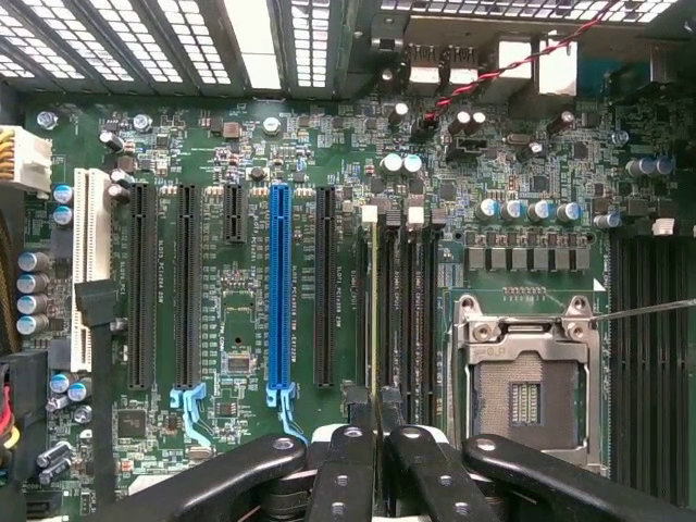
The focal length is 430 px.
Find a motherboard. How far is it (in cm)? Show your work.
Pixel: (298, 250)
Endpoints: (23, 308), (609, 310)
Apparent size = √((609 - 23)² + (310 - 308)²) = 586 px
Actual size ≈ 27.0 cm
Distance from the camera = focal length × actual size / apparent size = 430 × 27.0 / 586 = 19.8 cm
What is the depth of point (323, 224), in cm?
19.1
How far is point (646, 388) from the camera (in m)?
0.21
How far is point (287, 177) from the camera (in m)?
0.20
